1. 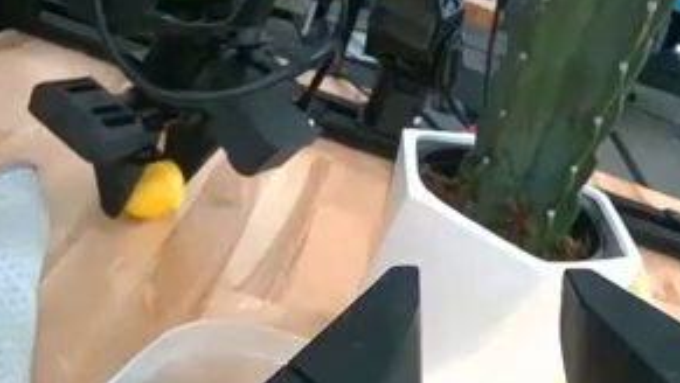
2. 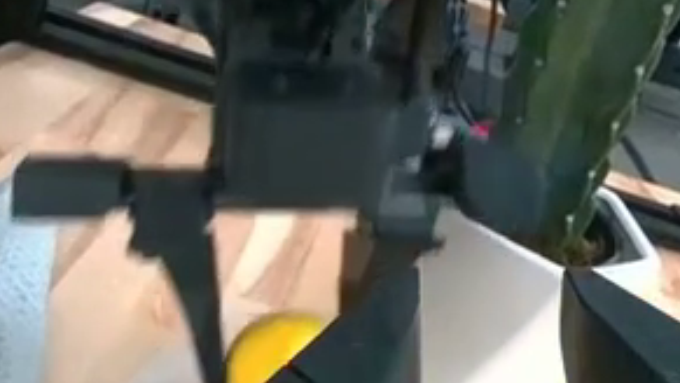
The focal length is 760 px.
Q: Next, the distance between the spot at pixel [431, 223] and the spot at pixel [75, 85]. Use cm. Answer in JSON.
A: {"estimate_cm": 50.8}
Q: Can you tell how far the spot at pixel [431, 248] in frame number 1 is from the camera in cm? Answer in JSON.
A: {"estimate_cm": 36.5}
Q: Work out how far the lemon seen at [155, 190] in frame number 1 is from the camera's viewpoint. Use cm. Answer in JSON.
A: {"estimate_cm": 50.7}
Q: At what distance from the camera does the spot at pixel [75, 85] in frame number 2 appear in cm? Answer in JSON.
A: {"estimate_cm": 70.0}
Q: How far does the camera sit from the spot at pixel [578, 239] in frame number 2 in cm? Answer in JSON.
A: {"estimate_cm": 39.6}
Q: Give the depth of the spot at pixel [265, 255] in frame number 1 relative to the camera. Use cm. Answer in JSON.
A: {"estimate_cm": 53.8}
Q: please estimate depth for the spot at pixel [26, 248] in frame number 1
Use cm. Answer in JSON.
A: {"estimate_cm": 43.3}
